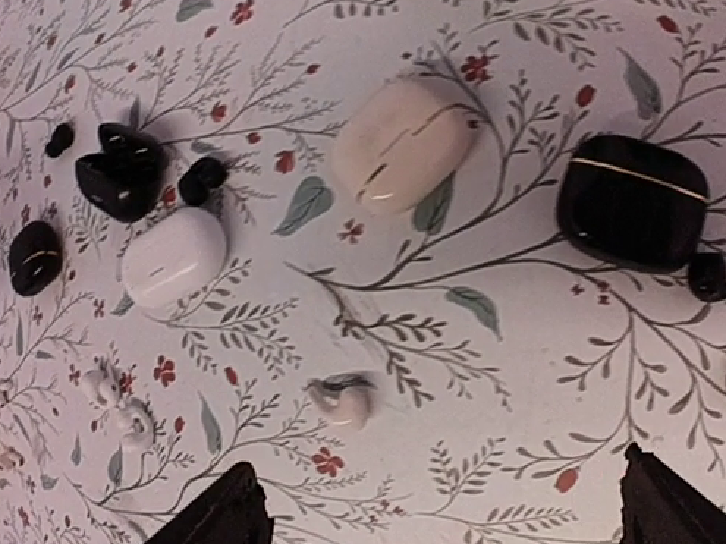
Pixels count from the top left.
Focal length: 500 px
In which vertical direction, as seen in the image, should the gripper move to get farther from the glossy black pebble-shaped charging case at pixel <632, 198>?
[A] down [B] up
A
left or right: gripper position relative to the tiny black earbud at pixel <62, 140> in the image?
[A] left [B] right
B
Which 3D move takes the tiny black earbud at pixel <62, 140> to the glossy black pebble-shaped charging case at pixel <632, 198>, stated as camera left/right, up/down and forward/back distances?
[A] right: 324 millimetres, up: 52 millimetres, back: 114 millimetres [B] left: 324 millimetres, down: 52 millimetres, back: 114 millimetres [C] right: 324 millimetres, down: 52 millimetres, back: 114 millimetres [D] left: 324 millimetres, up: 52 millimetres, back: 114 millimetres
C
To get the small glossy black earbud at pixel <206, 176> over to the tiny black earbud at pixel <62, 140>, would it have to go right or left in the image?
[A] left [B] right
A
To move away from the small glossy black earbud at pixel <206, 176>, should the gripper go up or down in the image?
[A] down [B] up
A
